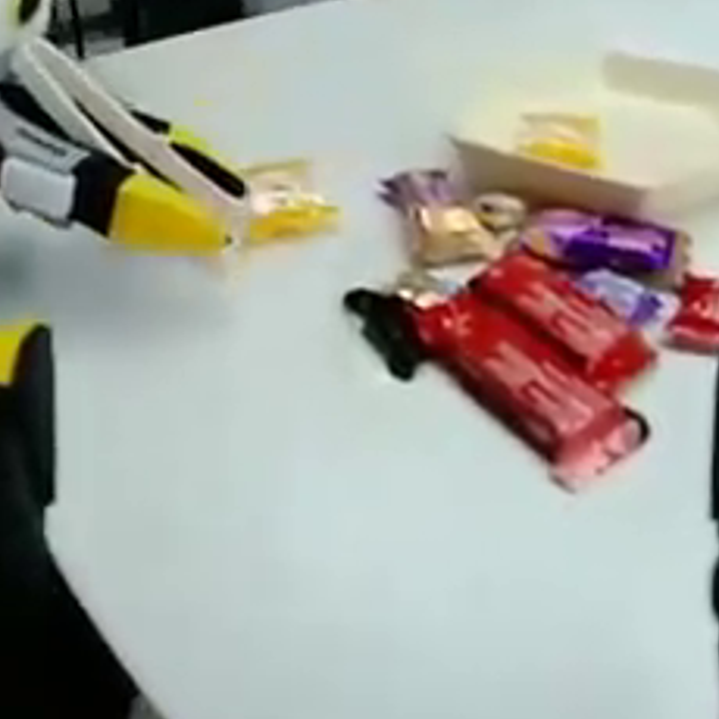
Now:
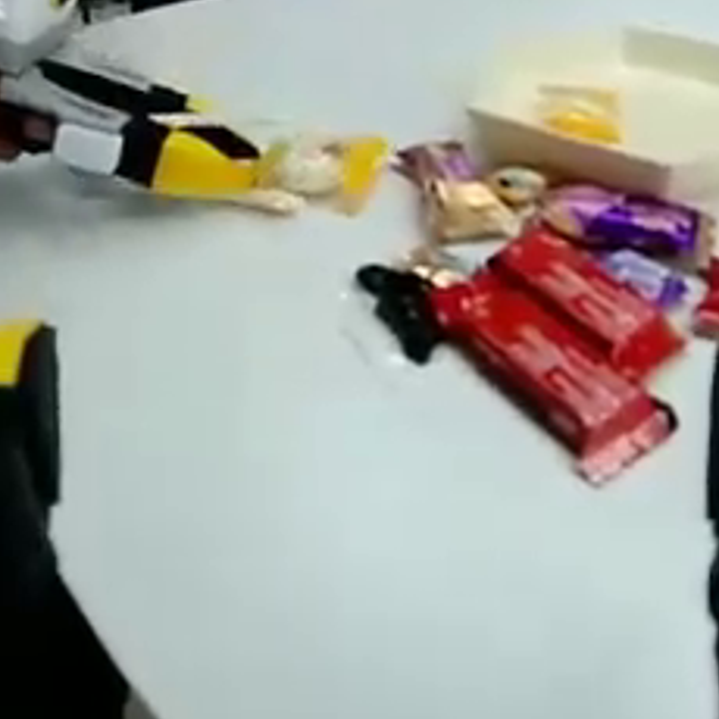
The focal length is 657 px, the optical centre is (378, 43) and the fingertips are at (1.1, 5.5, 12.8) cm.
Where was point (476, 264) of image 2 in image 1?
[458, 285]
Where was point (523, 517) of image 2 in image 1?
[503, 522]
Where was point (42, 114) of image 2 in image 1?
out of view
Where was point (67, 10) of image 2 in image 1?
[32, 31]
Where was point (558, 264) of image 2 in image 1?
[535, 284]
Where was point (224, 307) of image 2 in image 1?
[216, 331]
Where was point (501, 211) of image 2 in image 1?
[482, 234]
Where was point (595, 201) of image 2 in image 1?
[573, 224]
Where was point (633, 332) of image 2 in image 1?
[606, 347]
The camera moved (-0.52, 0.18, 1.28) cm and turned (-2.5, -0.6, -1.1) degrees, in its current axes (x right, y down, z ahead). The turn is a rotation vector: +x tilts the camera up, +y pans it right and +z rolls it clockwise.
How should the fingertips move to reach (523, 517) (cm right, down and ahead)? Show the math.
Same point in image 1: (503, 522)
Lens distortion: too large to triangulate
Estimated depth ~ 14.5 cm
Right of the camera ~ 4.0 cm
Down from the camera ~ 13.2 cm
Offset = (right, down, depth) - fingertips = (4.0, 13.2, 14.5) - (1.1, 5.5, 12.8) = (2.9, 7.7, 1.7) cm
If I closed now, would that point be between the fingertips? no
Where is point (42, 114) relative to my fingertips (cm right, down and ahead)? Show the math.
Same point in image 1: out of view, so can't triangulate
Estimated depth ~ 27.6 cm
Right of the camera ~ -15.7 cm
Down from the camera ~ 3.3 cm
Offset = (right, down, depth) - fingertips = (-15.7, 3.3, 27.6) - (1.1, 5.5, 12.8) = (-16.8, -2.2, 14.8) cm
If I closed now, would that point be between the fingertips? no
